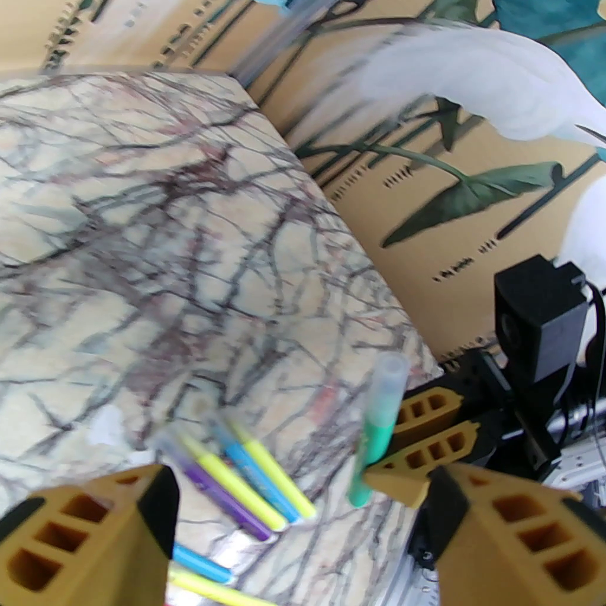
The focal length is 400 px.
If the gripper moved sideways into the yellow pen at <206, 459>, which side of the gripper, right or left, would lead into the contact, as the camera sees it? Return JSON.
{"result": "left"}
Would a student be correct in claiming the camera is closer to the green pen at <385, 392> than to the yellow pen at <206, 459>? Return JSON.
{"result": "yes"}
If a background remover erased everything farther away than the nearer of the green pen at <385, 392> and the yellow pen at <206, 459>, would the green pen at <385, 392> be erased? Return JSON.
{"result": "no"}
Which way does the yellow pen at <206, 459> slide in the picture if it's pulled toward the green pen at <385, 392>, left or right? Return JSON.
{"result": "right"}
